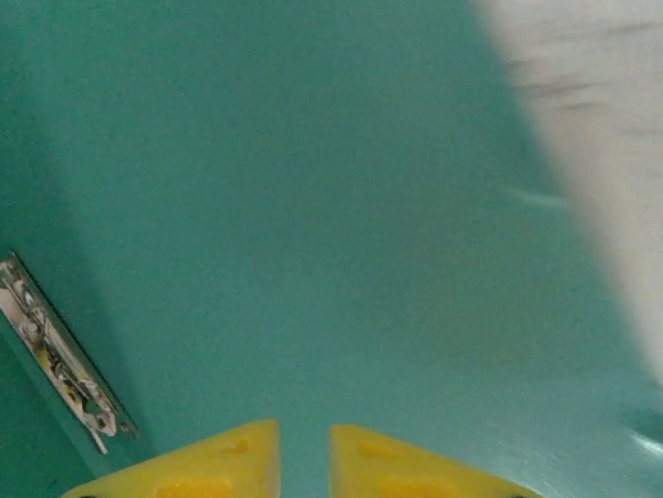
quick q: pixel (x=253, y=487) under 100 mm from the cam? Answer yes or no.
yes
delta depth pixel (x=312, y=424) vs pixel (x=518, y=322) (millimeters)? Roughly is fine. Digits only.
52
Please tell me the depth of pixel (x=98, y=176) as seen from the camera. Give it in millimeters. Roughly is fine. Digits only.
139
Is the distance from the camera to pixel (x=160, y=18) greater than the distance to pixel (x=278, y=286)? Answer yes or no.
no
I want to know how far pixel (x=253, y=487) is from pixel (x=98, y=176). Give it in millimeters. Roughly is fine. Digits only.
105
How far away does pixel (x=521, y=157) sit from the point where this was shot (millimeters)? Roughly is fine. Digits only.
75
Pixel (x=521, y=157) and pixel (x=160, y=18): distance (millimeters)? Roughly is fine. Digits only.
73
